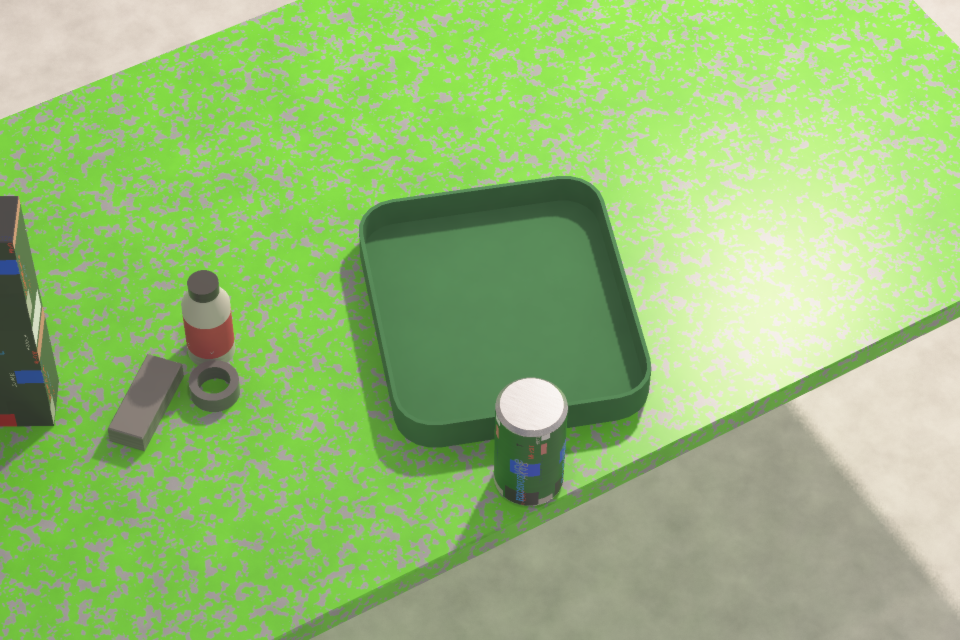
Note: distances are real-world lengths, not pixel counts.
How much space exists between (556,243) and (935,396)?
0.874m

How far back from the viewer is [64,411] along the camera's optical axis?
2345mm

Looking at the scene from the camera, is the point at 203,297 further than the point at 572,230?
No

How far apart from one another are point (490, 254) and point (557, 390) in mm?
289

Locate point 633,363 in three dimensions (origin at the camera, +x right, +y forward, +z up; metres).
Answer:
(0.151, 2.383, -0.043)

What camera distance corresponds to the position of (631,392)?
2.319 meters

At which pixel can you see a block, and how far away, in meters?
(145, 402), 2.324 meters

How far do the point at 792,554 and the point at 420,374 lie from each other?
0.813m

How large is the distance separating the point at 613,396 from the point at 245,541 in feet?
1.229

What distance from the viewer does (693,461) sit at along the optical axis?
3093 mm

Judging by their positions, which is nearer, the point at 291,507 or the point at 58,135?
the point at 291,507

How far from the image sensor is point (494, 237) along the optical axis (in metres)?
2.479

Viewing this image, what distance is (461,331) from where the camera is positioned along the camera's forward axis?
2405 millimetres

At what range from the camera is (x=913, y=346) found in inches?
126.32

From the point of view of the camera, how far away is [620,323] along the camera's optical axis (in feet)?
7.916

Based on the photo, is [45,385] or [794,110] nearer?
[45,385]

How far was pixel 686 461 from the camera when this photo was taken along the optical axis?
121.78 inches

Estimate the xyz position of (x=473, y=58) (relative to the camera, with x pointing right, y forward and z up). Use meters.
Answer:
(-0.007, 2.636, 0.284)
